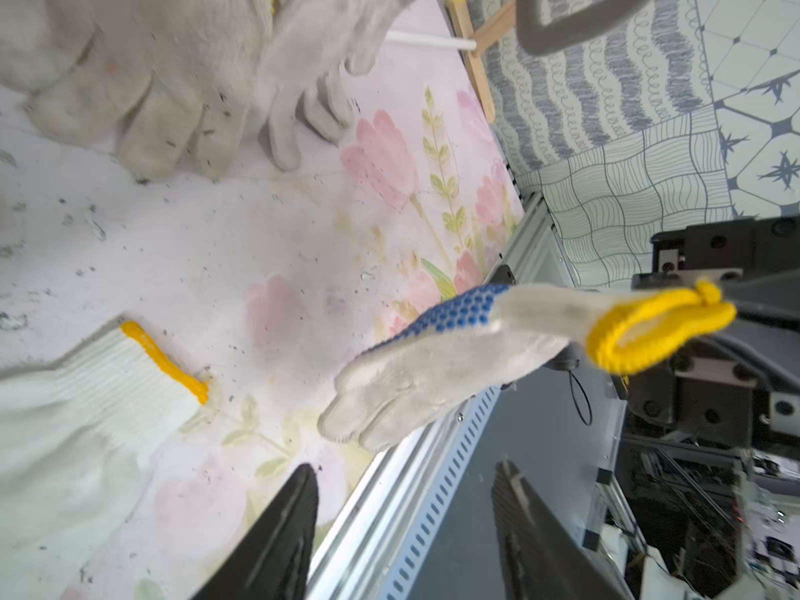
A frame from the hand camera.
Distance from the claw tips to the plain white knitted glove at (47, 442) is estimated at 22.7 cm.
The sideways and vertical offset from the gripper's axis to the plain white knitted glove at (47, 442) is 20.4 cm left and 7.0 cm down.
